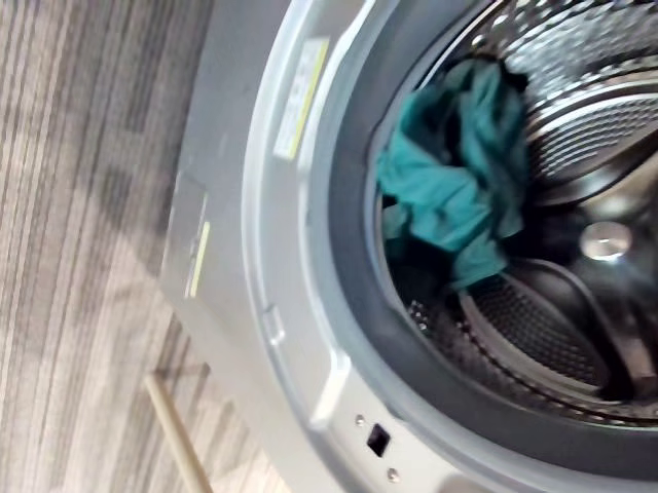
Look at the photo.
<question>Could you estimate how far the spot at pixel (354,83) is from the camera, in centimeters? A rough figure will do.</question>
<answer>~24 cm.</answer>
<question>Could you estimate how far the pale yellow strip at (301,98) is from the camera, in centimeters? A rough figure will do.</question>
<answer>~25 cm.</answer>
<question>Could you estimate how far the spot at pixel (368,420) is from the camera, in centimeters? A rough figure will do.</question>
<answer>~21 cm.</answer>
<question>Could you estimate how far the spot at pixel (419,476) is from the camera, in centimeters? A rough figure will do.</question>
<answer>~18 cm.</answer>
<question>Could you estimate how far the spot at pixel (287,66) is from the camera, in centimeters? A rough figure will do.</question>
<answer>~24 cm.</answer>
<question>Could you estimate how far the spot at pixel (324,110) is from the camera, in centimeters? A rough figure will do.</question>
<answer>~24 cm.</answer>
